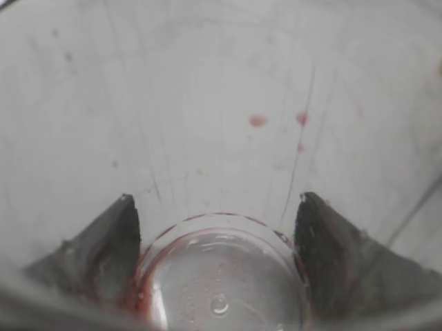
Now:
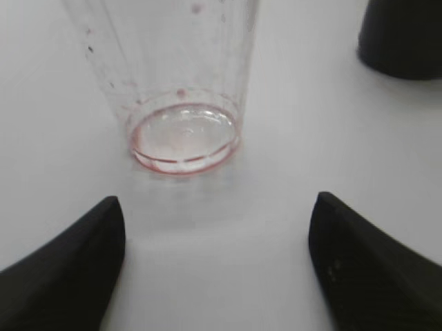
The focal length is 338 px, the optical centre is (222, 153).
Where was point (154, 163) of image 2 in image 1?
out of view
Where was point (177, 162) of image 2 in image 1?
out of view
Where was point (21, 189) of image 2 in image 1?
out of view
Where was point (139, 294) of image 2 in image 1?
out of view
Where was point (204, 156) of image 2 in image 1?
out of view
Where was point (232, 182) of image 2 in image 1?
out of view
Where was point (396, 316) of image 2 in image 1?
on the gripper
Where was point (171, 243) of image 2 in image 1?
out of view
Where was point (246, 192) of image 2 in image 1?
out of view
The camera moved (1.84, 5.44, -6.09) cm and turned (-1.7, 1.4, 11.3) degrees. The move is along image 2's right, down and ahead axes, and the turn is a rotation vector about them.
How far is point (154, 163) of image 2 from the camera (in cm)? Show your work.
Same point in image 1: out of view, so can't triangulate
Estimated depth ≈ 14.7 cm
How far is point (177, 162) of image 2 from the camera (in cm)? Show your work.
Same point in image 1: out of view, so can't triangulate
Estimated depth ≈ 14.6 cm
